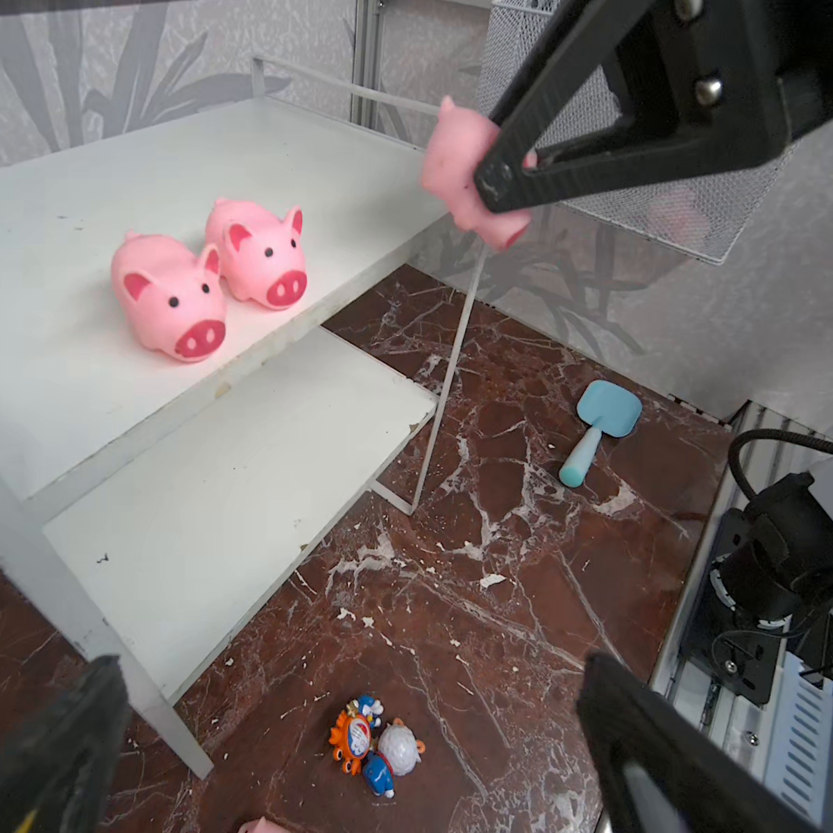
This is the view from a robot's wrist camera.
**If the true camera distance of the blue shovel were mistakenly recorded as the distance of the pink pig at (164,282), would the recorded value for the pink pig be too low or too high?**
Too high

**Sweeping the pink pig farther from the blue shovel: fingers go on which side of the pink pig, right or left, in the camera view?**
Right

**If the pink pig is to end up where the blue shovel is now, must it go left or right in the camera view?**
Right

